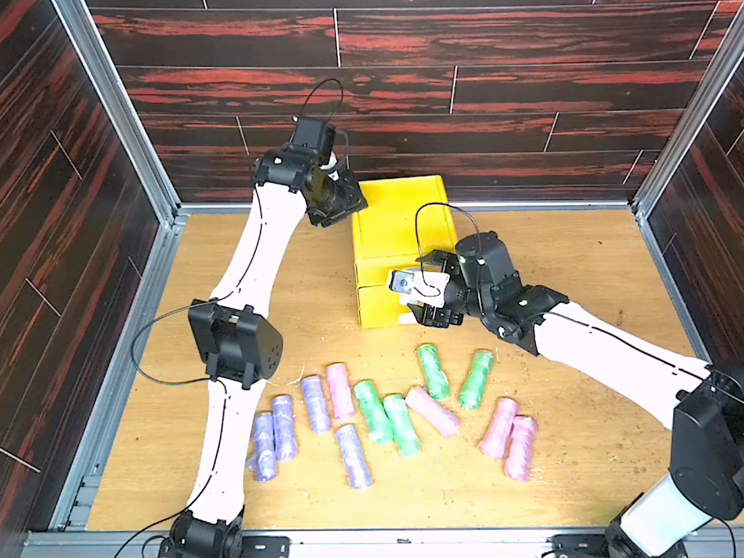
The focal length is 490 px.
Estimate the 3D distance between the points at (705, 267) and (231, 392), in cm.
96.2
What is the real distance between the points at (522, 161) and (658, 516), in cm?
78.2
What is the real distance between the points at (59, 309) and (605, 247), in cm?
112.3
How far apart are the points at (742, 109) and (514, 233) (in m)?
0.491
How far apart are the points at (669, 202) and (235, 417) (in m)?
1.073
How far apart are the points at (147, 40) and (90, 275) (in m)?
0.452
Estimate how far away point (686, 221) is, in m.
1.089
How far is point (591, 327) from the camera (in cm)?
56.5
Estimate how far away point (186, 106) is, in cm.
103.2
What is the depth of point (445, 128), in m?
1.055
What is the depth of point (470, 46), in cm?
92.3
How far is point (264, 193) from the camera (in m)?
0.662
